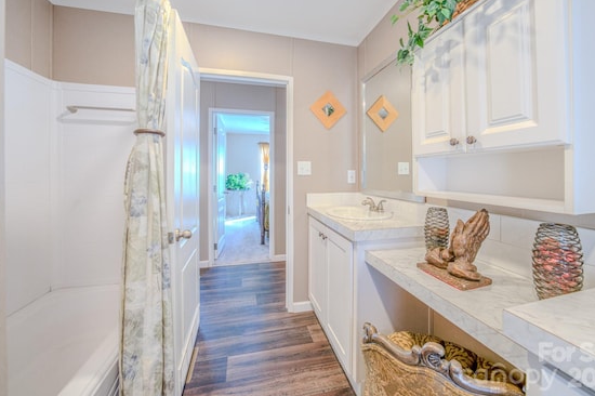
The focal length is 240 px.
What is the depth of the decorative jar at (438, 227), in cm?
113.5
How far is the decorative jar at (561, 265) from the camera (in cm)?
67.3
